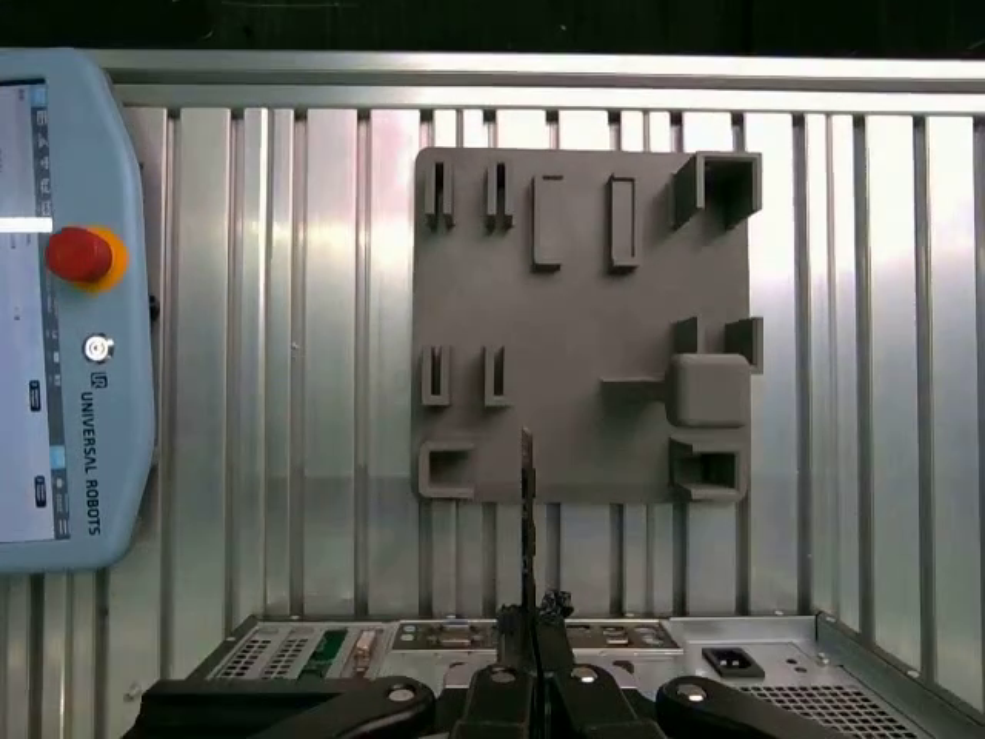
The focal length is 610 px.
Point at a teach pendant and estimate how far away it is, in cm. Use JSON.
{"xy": [62, 308], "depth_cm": 33.6}
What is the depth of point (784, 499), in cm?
38.2
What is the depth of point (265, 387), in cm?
37.6
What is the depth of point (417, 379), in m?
0.375
